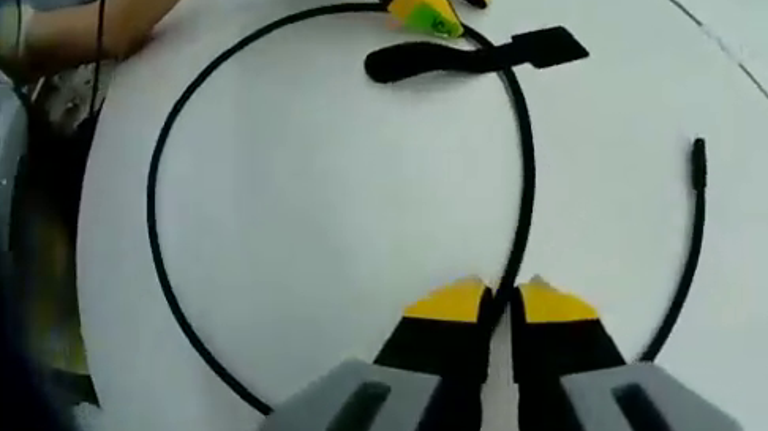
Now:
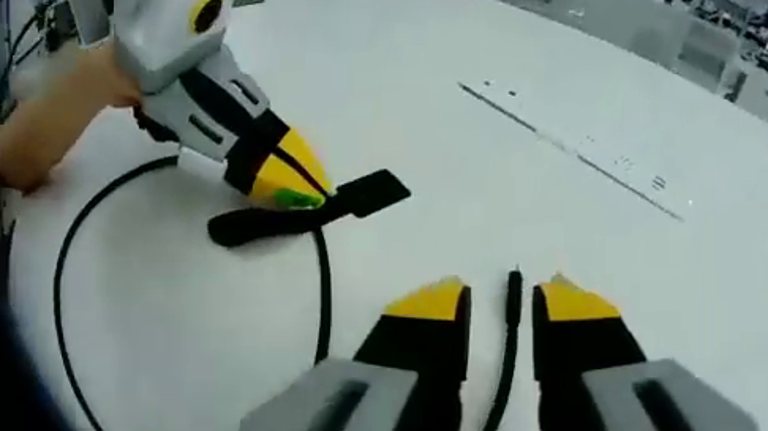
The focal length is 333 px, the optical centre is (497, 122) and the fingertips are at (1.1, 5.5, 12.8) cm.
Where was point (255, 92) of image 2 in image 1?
out of view
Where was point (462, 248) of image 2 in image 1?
[642, 117]
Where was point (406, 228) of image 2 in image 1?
[590, 85]
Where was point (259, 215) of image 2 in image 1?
[430, 50]
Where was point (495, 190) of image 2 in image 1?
[669, 70]
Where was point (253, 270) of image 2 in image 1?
[415, 108]
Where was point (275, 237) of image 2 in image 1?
[444, 76]
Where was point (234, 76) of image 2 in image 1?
out of view
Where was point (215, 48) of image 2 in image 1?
out of view
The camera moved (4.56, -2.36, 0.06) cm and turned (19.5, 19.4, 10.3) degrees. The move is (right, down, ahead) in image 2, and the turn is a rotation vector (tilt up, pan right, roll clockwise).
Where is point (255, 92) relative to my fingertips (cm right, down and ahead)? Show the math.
Same point in image 1: out of view, so can't triangulate
Estimated depth: about 17.7 cm
Right of the camera: about -16.0 cm
Down from the camera: about -2.0 cm
From the fingertips = (right, down, depth) - fingertips = (-16.0, -2.0, 17.7) - (1.1, 5.5, 12.8) = (-17.1, -7.5, 4.9) cm
Would the fingertips close on that exact spot? no
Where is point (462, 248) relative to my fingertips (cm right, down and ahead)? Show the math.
Same point in image 1: (642, 117)
Lens distortion: too large to triangulate
Estimated depth: about 19.4 cm
Right of the camera: about -2.2 cm
Down from the camera: about 7.8 cm
From the fingertips = (right, down, depth) - fingertips = (-2.2, 7.8, 19.4) - (1.1, 5.5, 12.8) = (-3.3, 2.3, 6.6) cm
Would the fingertips close on that exact spot? no
